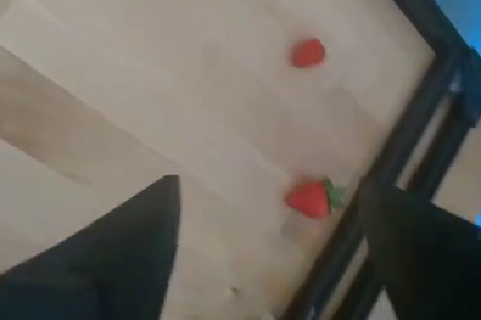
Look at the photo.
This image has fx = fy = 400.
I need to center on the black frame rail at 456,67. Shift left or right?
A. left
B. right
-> B
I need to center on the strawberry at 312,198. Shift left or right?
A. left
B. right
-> B
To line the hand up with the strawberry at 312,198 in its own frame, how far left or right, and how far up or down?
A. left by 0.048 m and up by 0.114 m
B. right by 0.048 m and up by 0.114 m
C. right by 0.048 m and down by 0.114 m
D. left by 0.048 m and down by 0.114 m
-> C
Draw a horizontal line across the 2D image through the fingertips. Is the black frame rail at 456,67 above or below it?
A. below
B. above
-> B
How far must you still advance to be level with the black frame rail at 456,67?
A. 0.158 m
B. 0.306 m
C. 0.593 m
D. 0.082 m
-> B
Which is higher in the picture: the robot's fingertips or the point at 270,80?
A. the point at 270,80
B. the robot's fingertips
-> A
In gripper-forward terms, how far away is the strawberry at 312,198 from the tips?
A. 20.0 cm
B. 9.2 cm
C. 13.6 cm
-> A
